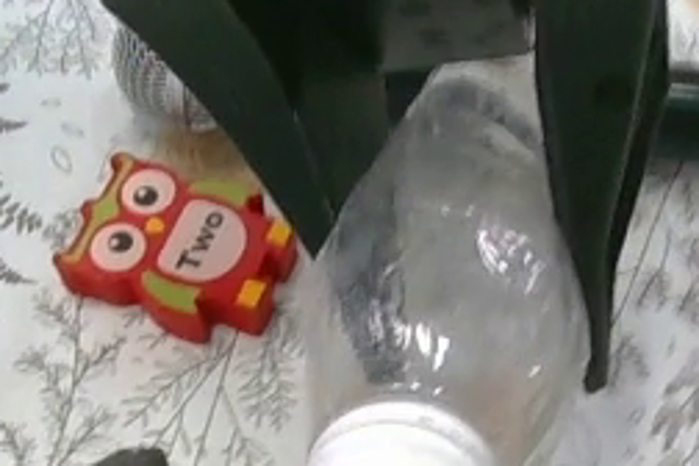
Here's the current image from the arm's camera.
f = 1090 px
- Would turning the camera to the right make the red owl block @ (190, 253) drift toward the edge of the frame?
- yes
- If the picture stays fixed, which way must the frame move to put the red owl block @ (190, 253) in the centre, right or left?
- left
